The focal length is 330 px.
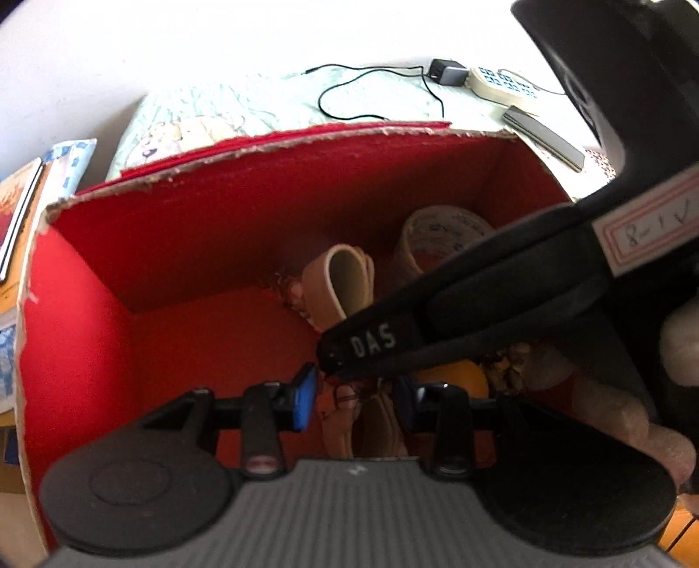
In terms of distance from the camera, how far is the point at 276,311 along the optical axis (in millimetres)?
229

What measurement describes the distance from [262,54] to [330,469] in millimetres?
552

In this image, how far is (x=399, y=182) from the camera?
197 mm

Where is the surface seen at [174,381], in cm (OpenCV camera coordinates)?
(-12.5, 6.3, 19.4)

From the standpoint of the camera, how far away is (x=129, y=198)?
0.124 meters

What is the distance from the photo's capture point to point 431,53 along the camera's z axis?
1.347 feet

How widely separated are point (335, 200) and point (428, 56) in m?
0.419

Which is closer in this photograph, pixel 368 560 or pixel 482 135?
pixel 368 560

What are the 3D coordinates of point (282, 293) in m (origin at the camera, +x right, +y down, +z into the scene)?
(-0.052, 0.002, 0.229)

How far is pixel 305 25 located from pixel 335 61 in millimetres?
81

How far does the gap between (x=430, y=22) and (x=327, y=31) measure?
162 mm

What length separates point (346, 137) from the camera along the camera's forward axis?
15.3 cm

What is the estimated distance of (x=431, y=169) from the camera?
0.194 metres

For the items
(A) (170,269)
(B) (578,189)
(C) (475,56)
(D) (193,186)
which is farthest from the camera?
(C) (475,56)

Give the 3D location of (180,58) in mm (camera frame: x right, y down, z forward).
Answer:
(-279, -373, 359)

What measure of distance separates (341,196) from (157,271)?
0.126 m

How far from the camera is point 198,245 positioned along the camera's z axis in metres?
0.175

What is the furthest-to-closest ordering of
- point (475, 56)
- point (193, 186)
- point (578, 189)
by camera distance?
point (475, 56) > point (578, 189) > point (193, 186)

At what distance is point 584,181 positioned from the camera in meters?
0.322

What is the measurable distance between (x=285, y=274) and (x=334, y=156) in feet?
0.331

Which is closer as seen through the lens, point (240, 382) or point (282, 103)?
point (240, 382)

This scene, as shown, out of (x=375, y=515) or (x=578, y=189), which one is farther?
(x=578, y=189)

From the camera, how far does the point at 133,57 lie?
319 mm
